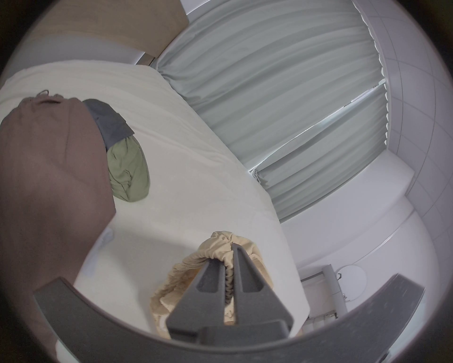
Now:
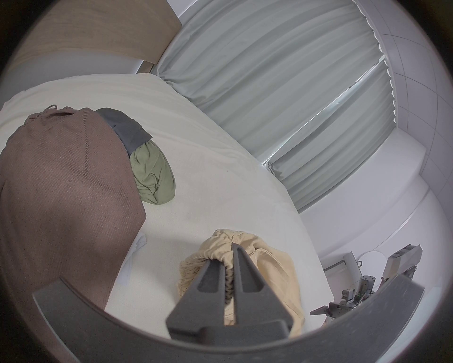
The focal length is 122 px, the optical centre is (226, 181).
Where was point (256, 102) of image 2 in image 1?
[249, 109]
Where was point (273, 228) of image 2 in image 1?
[250, 236]
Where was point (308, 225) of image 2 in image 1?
[289, 235]
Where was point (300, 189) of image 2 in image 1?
[284, 200]
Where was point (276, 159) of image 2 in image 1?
[263, 168]
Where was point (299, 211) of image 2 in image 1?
[281, 221]
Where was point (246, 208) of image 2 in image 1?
[223, 213]
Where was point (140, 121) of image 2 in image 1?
[126, 116]
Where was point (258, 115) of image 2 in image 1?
[251, 122]
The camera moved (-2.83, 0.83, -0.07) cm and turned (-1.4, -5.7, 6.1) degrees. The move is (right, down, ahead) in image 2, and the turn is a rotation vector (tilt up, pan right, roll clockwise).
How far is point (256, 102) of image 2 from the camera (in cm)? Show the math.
Same point in image 1: (249, 109)
Lens distortion: too large to triangulate
Estimated depth ≈ 95.6 cm
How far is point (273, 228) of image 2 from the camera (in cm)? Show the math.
Same point in image 1: (250, 236)
Lens distortion: small
With the camera's turn undone = (250, 236) rotated by (1.4, 5.7, -6.1) degrees = (268, 230)
Shift in x = 268 − 273 = -5 px, too small to triangulate
Estimated depth ≈ 51.6 cm
